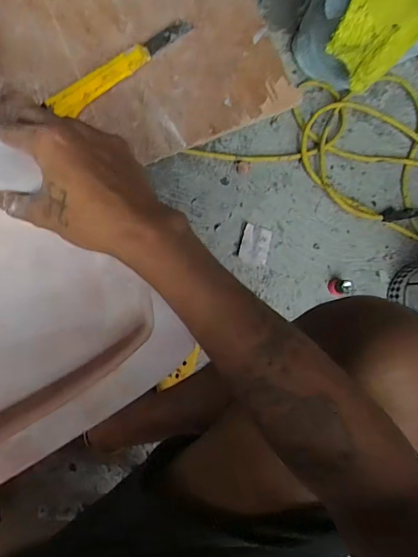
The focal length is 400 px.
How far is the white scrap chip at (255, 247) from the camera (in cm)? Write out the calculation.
Opposite edges: (259, 226), (249, 265)
Real span parallel to the image plane ~ 7.2 cm
Span in pixels = sqrt((259 - 249)**2 + (265 - 226)**2) = 40 px
Depth = focal length * real span / span in pixels = 400 * 7.2 / 40 = 72.0 cm
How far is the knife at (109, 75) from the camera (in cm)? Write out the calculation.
Opposite edges: (53, 112), (192, 25)
Real span parallel to the image plane ~ 18.0 cm
Span in pixels = sqrt((192 - 53)**2 + (112 - 25)**2) = 164 px
Depth = focal length * real span / span in pixels = 400 * 18.0 / 164 = 43.9 cm
